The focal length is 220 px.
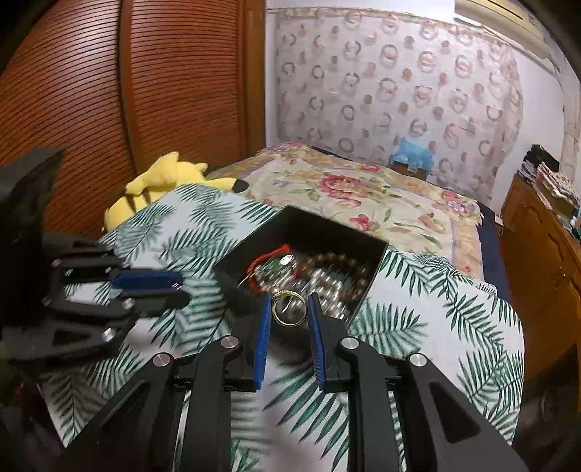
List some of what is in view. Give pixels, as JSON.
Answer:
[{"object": "gold ring", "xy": [289, 308]}]

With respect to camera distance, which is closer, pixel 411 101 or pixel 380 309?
pixel 380 309

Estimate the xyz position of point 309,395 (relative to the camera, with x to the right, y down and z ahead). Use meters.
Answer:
(0.017, 0.128, 0.159)

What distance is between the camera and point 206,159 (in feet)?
3.634

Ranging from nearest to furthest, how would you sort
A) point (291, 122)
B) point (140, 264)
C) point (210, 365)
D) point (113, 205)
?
point (210, 365) → point (140, 264) → point (113, 205) → point (291, 122)

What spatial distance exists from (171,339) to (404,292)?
0.873 feet

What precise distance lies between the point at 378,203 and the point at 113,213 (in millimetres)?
1050

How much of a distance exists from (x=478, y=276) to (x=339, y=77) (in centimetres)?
186.0

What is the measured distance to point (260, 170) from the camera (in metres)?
1.097

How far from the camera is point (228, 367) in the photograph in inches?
2.69

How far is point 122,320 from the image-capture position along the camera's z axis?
101 millimetres

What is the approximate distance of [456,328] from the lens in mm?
191

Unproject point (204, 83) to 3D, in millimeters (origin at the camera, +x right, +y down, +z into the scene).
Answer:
(-431, -820, 856)

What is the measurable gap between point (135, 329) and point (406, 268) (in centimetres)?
34.2

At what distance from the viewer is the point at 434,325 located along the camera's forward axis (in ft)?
0.655

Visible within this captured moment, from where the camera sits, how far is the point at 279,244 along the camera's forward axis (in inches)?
11.06

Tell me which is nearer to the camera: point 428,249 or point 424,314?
point 424,314

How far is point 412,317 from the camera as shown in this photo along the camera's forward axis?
0.211 meters
